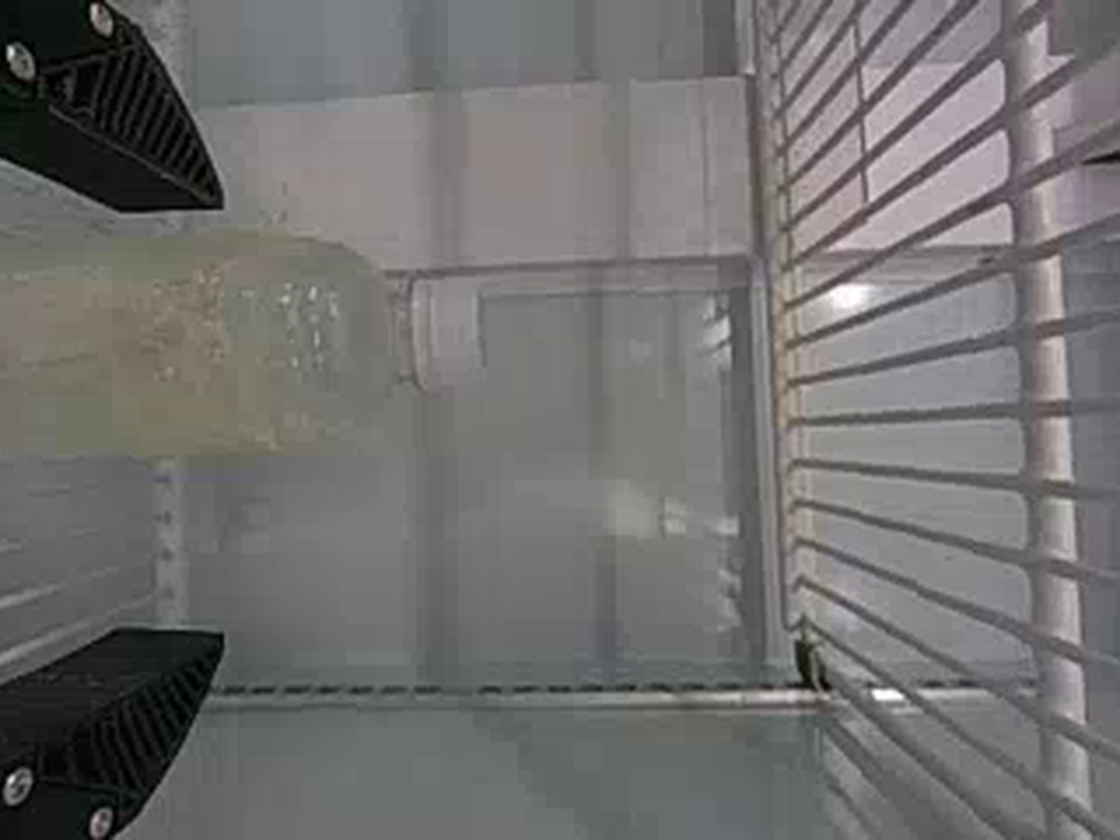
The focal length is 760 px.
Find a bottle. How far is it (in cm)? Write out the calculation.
Pixel: (197, 341)
Opposite edges: (151, 238), (161, 455)
Apparent size = √((161 − 151)² + (455 − 238)²) = 217 px
True size ≈ 5.7 cm
Distance = focal length × true size ÷ apparent size = 760 × 5.7 ÷ 217 = 20.0 cm
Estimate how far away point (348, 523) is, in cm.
37.1
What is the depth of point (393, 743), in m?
0.276
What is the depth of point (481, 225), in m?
0.350
